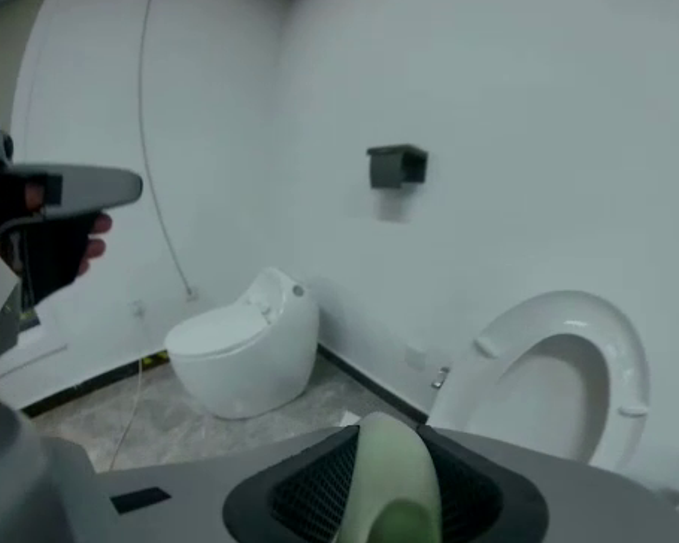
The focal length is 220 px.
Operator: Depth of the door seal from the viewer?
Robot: not in frame
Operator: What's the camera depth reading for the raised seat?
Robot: about 21.5 centimeters
